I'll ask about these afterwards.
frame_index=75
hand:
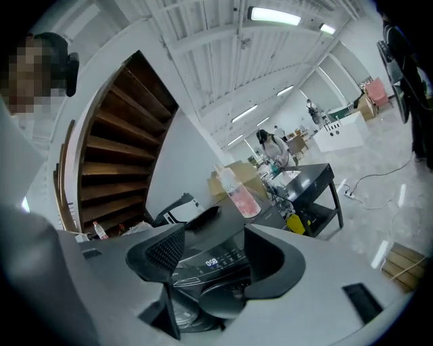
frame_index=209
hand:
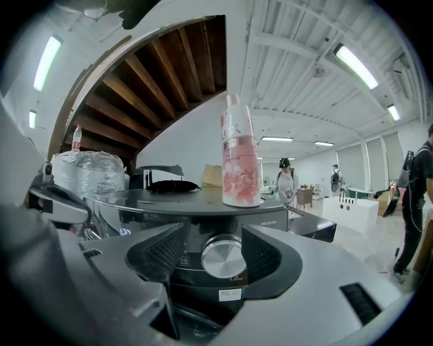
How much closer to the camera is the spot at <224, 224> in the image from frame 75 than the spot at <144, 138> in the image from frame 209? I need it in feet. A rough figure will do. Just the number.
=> 4
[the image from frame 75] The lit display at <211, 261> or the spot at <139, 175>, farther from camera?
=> spot at <139, 175>
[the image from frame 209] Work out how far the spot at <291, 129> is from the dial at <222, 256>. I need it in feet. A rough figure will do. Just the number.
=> 13
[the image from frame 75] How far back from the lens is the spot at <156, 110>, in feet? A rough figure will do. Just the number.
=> 4
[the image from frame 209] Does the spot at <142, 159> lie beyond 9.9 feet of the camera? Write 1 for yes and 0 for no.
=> 0
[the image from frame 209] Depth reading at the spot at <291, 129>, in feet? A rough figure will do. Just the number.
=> 9
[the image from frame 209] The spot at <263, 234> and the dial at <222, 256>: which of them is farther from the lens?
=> dial at <222, 256>
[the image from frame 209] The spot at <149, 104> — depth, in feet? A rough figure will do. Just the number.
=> 4
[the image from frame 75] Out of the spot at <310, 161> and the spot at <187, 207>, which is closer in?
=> spot at <187, 207>
